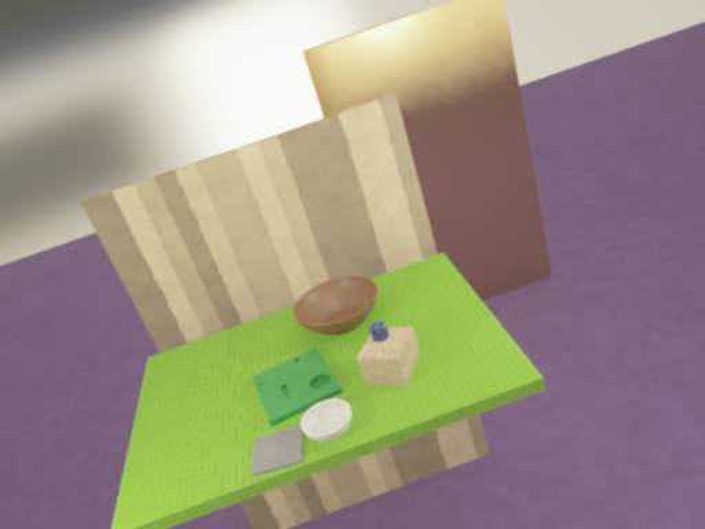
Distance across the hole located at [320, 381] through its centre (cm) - 4.4 centimetres
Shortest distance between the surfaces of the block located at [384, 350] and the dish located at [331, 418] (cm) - 7.3 centimetres
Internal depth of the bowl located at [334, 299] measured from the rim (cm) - 5.8 centimetres
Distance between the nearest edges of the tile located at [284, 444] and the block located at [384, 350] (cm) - 14.3 centimetres
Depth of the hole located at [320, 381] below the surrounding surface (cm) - 1.1 centimetres
